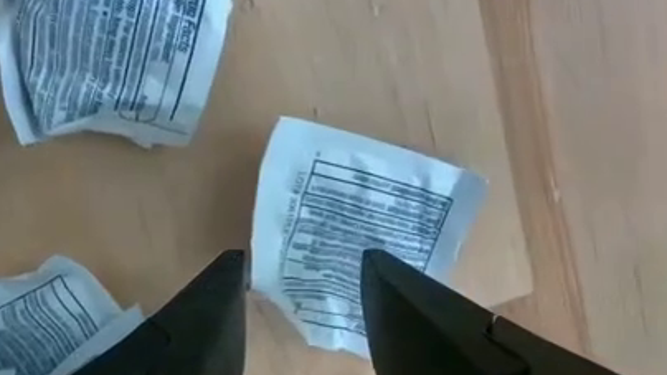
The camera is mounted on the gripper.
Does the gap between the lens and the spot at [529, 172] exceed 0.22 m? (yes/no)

no

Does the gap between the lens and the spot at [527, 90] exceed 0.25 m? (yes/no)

no

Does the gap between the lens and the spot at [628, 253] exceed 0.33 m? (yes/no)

no

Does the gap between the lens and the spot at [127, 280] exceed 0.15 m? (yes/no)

no

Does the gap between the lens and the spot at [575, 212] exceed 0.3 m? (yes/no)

no

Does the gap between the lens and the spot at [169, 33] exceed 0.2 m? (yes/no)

no

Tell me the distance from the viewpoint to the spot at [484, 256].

0.127 m

